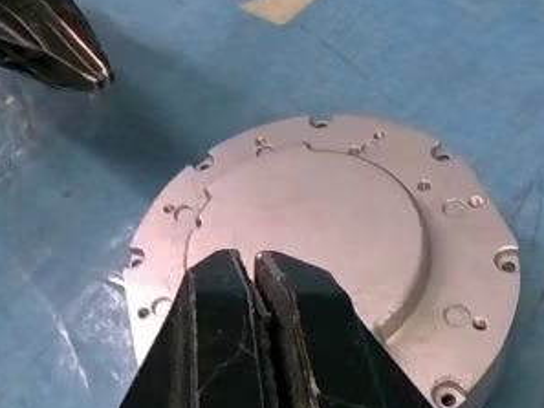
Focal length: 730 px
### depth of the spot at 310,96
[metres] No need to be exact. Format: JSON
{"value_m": 0.26}

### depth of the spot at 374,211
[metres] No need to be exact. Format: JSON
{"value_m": 0.15}

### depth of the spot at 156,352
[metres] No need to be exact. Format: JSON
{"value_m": 0.08}

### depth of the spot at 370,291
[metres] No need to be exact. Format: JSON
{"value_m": 0.14}

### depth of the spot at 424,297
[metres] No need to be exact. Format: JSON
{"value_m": 0.15}

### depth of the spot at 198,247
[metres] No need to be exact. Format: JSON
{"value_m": 0.15}

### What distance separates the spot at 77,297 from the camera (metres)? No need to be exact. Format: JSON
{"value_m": 0.24}

